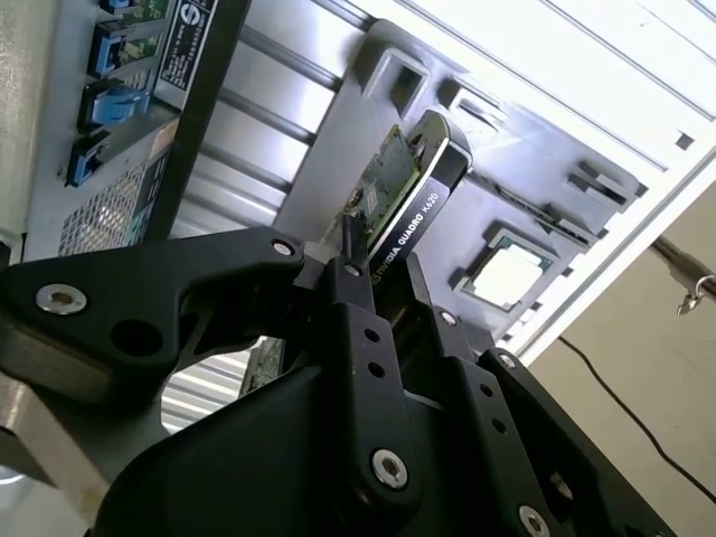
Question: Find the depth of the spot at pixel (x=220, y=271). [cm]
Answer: 9.1 cm

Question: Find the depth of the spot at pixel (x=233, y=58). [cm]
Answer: 27.1 cm

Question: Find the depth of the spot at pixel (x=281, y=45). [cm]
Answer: 26.7 cm

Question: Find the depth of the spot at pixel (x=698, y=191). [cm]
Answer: 32.1 cm

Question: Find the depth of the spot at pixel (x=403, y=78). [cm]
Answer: 25.1 cm

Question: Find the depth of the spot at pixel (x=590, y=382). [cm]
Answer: 161.3 cm

